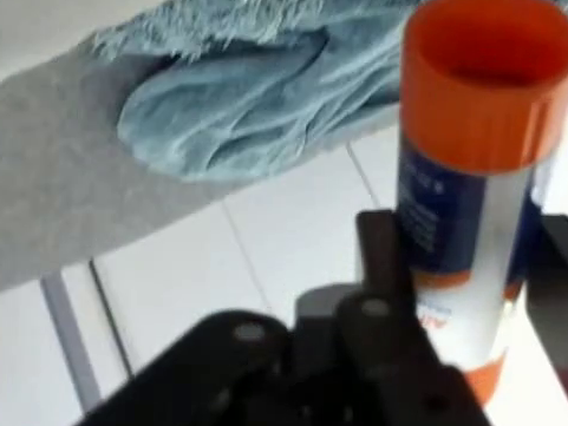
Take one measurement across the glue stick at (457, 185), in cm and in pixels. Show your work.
True size ≈ 2.4 cm
Endpoints: (399, 172), (541, 206)
Apparent size = √((541 - 399)² + (206 - 172)²) = 146 px
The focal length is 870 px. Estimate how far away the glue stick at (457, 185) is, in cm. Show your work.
Depth = focal length · true size / apparent size = 870 · 2.4 / 146 = 14.3 cm
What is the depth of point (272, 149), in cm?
95.6
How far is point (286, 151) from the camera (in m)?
1.004
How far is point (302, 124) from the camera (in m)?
0.937
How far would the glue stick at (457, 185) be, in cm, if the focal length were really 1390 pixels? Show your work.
Depth = focal length · true size / apparent size = 1390 · 2.4 / 146 = 22.8 cm
